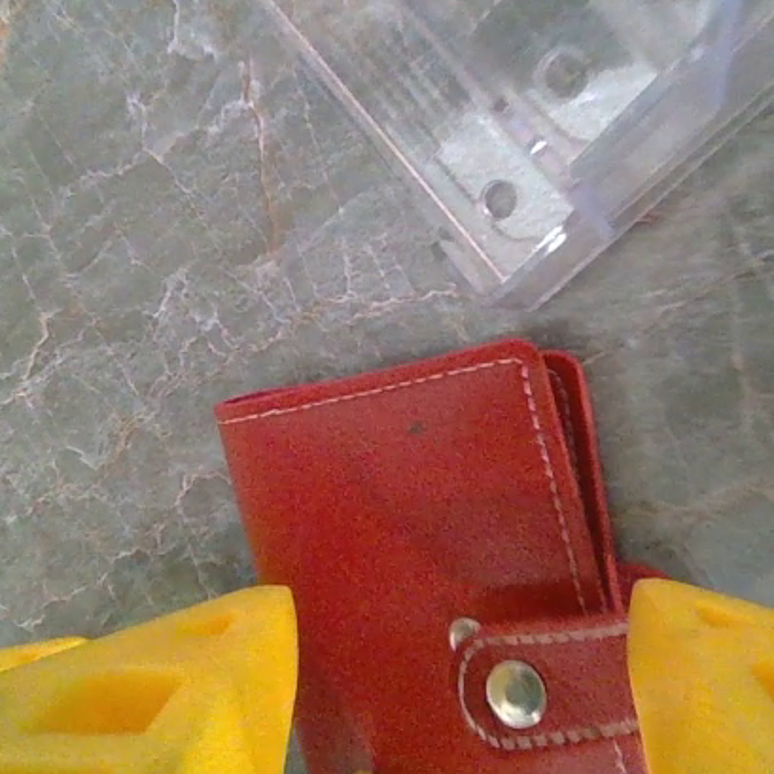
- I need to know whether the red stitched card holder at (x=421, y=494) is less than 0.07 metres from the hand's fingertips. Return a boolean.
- true
